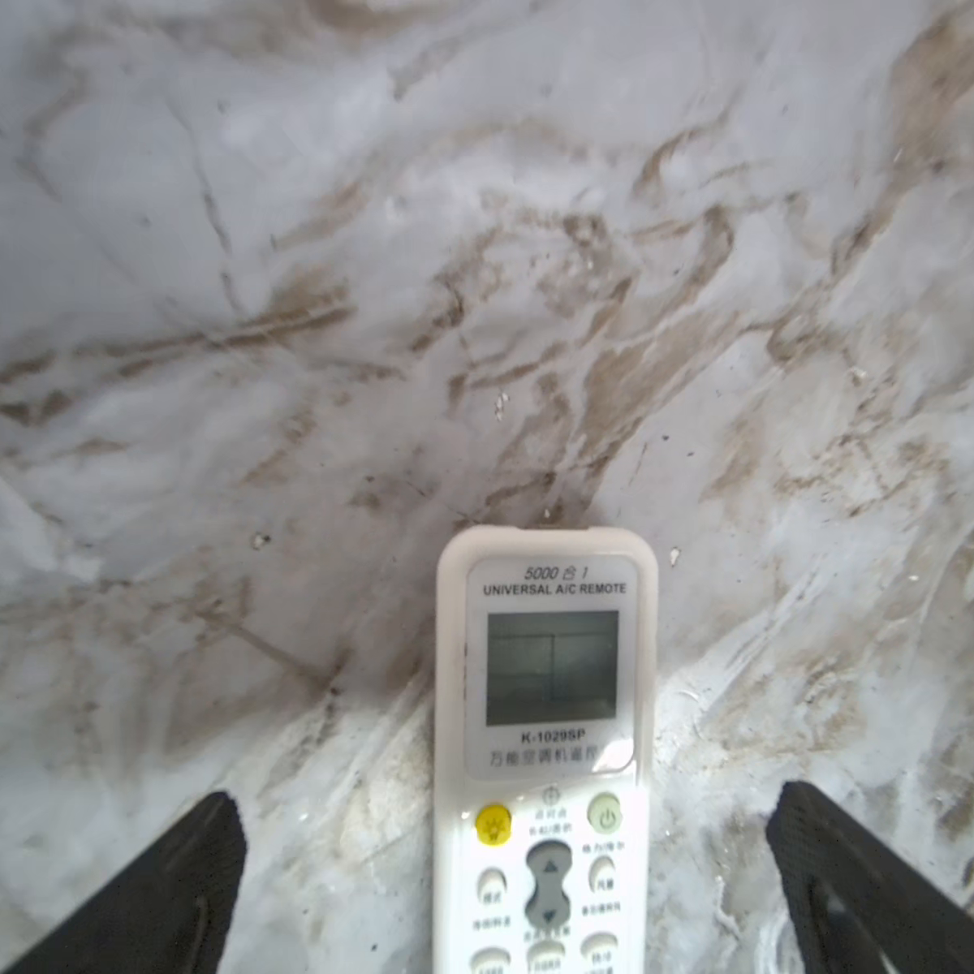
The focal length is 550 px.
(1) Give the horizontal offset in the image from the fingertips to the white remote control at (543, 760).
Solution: right by 1 cm
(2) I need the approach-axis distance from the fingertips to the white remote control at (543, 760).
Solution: 2 cm
